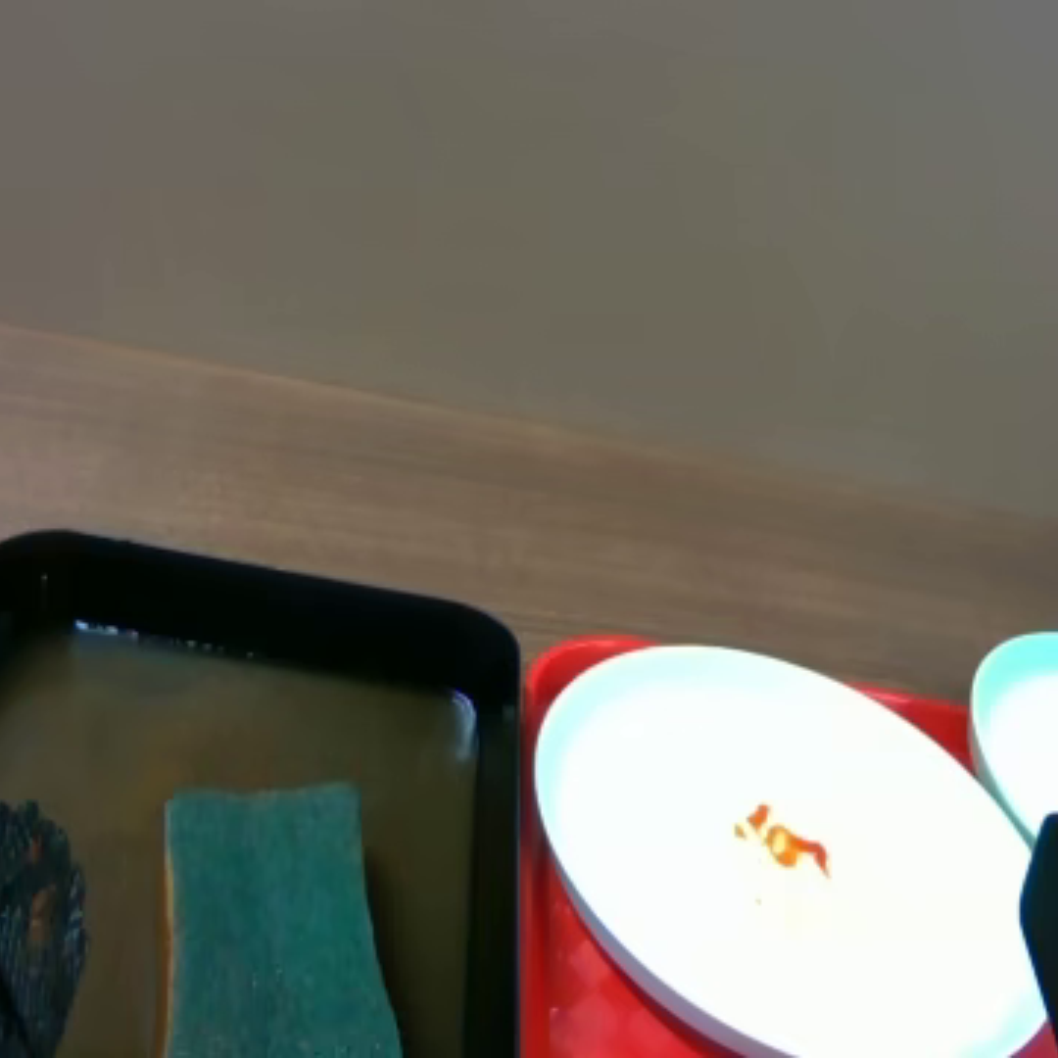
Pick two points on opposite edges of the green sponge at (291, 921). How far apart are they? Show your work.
Real size ≈ 4.8 cm
Opposite edges: (168, 921), (368, 921)
Size in pixels = 368 - 168 = 200 px
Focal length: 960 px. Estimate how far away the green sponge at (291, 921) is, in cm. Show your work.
Depth = focal length * real size / size in pixels = 960 * 4.8 / 200 = 23.0 cm
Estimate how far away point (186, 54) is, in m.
0.50
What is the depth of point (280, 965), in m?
0.23
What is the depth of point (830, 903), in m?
0.32
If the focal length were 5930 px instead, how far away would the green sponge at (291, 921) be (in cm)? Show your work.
Depth = focal length * real size / size in pixels = 5930 * 4.8 / 200 = 142.3 cm
